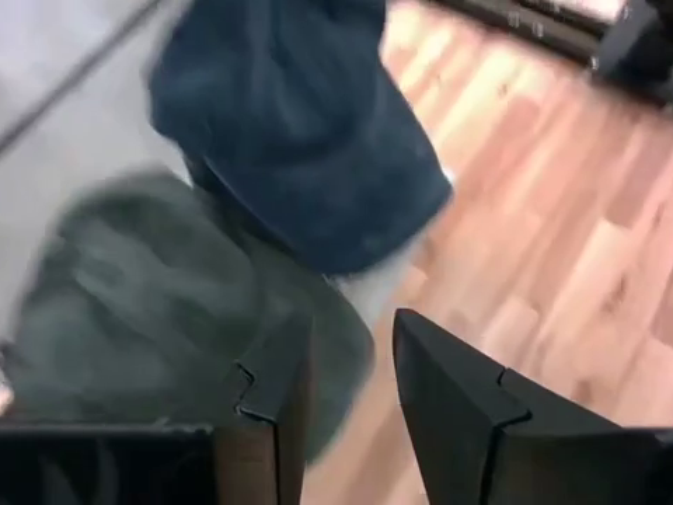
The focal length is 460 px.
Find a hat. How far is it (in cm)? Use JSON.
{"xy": [161, 289], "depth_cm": 27.3}
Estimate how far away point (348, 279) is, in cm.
37.6
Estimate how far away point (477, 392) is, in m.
0.066
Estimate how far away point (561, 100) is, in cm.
59.7
